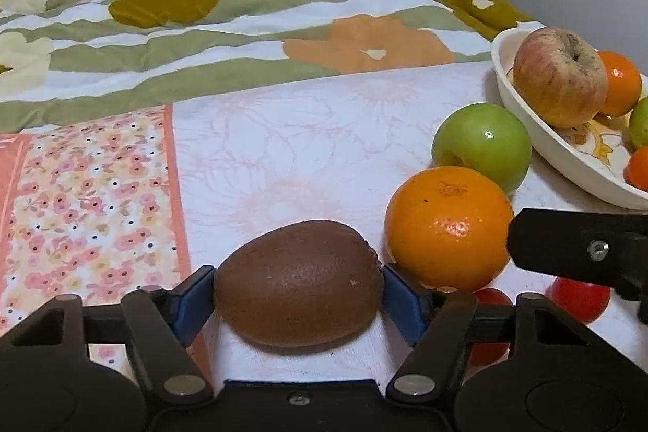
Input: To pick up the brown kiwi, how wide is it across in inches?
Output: 2.4 in
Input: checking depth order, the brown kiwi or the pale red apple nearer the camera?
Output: the brown kiwi
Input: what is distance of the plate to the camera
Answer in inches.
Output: 8.7 in
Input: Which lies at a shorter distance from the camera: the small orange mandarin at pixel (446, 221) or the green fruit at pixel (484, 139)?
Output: the small orange mandarin
